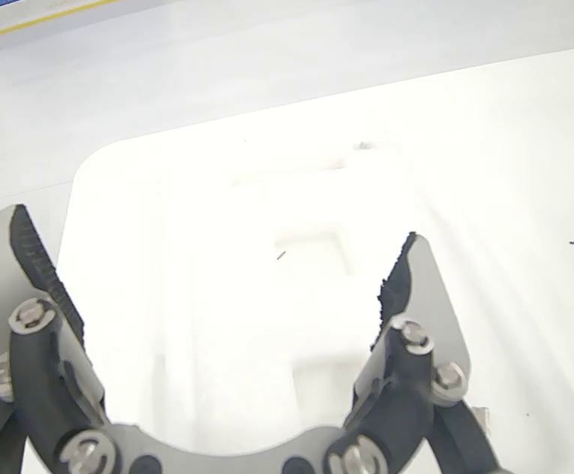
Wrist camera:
- The point at 305,167 is how far from the camera? In centimetres, please. Tell me briefly.
- Maybe 28.8 centimeters.
- The point at 99,290 — depth? In centimetres, please. Tell me briefly.
- Roughly 26.3 centimeters.
- I'm trying to tell which is farther from the camera, the point at 169,55 or the point at 559,289. Tell me briefly.
- The point at 169,55 lies farther out.
